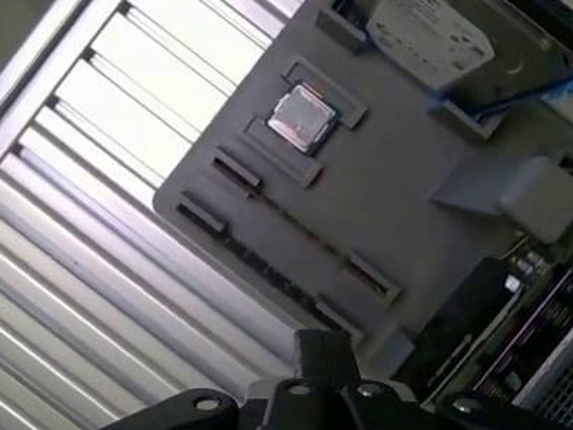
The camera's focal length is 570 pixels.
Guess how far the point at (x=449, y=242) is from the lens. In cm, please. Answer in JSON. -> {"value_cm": 37.1}
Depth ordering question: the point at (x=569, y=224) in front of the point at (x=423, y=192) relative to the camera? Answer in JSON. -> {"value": true}
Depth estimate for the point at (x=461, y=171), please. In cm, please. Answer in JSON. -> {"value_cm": 35.1}
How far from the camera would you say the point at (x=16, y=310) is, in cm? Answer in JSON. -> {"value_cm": 38.0}
